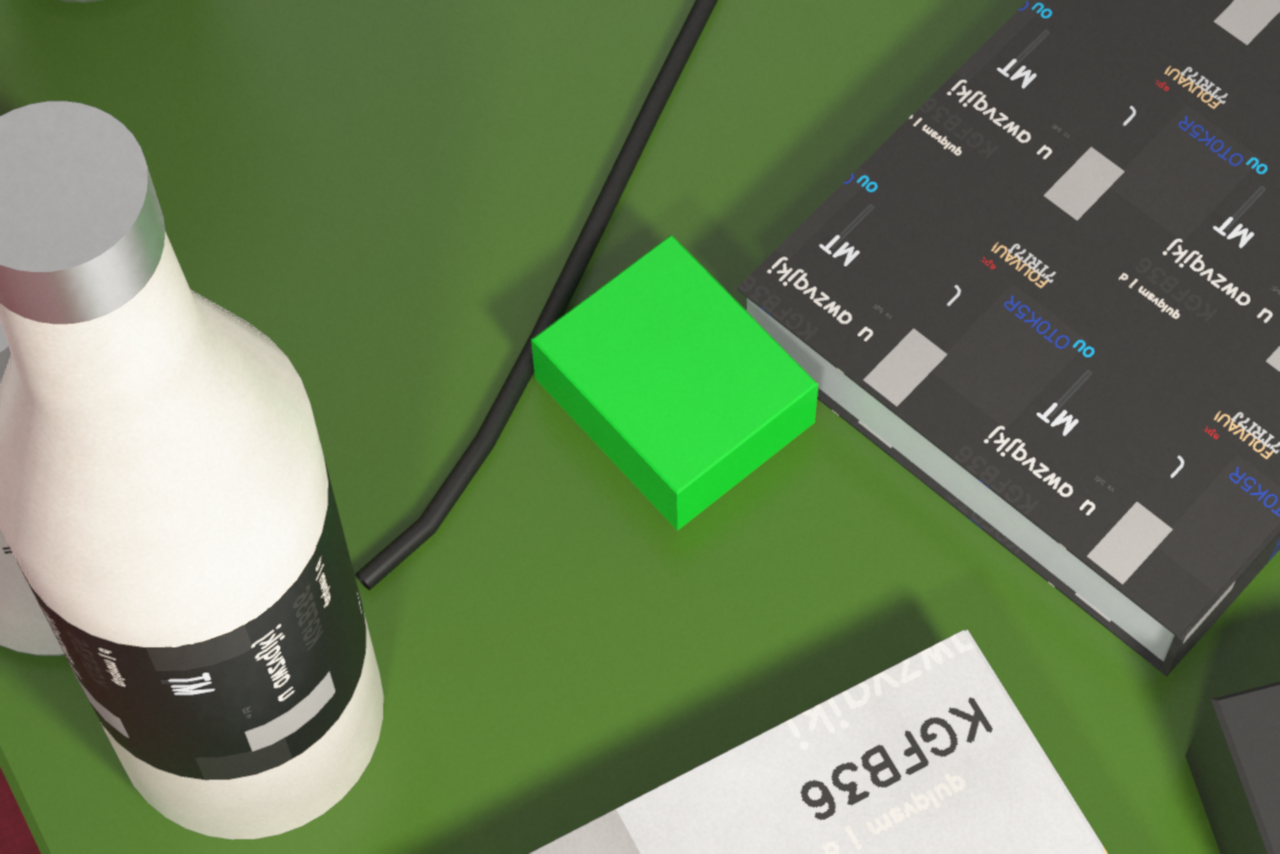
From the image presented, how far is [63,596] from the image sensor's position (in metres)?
0.531

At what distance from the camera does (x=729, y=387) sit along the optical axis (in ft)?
2.196

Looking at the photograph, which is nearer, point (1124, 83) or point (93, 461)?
point (93, 461)

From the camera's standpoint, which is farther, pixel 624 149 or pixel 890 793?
pixel 624 149

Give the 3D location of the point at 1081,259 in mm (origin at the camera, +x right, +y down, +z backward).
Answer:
(101, -38, -680)

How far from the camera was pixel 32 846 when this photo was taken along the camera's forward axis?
63.51 inches

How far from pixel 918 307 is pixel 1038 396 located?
34 millimetres

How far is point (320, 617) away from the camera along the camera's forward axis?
1.879 feet

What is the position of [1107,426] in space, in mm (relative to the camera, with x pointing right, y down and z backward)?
(104, 0, -662)

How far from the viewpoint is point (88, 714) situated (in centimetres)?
66.0

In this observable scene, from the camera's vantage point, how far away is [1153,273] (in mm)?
679

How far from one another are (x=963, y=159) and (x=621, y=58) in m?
0.094

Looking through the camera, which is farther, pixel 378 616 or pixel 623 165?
pixel 623 165

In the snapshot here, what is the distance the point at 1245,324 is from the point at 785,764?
0.490ft

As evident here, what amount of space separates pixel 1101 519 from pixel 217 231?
0.728ft

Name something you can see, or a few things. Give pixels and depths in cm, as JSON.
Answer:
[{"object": "block", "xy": [674, 381], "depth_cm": 67.0}]

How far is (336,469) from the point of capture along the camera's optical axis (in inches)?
26.97

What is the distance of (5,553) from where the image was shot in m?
0.609
